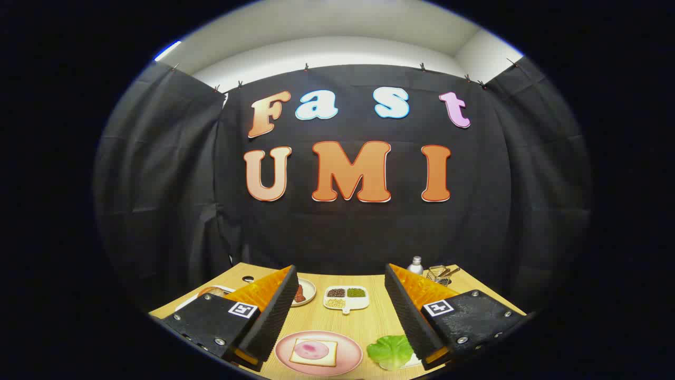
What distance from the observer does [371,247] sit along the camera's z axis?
794 mm

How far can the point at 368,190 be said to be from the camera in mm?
775

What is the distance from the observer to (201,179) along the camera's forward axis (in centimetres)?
76.1

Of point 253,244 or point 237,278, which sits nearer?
point 237,278

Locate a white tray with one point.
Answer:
(413, 361)

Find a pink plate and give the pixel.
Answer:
[318,353]

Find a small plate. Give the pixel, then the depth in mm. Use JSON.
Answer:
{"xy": [305, 292], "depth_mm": 547}

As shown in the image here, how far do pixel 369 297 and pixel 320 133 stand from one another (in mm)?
855

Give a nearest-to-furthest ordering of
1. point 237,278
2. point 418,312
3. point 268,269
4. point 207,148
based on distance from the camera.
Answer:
point 418,312 → point 237,278 → point 268,269 → point 207,148

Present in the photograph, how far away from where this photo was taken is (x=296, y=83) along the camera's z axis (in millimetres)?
807

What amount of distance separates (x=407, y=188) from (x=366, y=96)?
587 mm

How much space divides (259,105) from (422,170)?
1038 millimetres

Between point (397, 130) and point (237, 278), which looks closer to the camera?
point (237, 278)

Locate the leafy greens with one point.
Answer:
(389,350)

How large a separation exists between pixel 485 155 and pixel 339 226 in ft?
3.061

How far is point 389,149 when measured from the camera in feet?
2.482

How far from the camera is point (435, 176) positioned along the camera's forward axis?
2.439 feet

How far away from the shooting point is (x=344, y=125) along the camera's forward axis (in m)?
0.780

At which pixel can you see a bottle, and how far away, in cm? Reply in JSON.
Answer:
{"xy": [416, 265], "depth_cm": 49.0}

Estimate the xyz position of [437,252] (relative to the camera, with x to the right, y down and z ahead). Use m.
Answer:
(0.496, 0.329, 0.759)

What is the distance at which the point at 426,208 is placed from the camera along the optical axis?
75.7 cm

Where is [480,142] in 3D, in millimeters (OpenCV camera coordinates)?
(787, -356, 700)
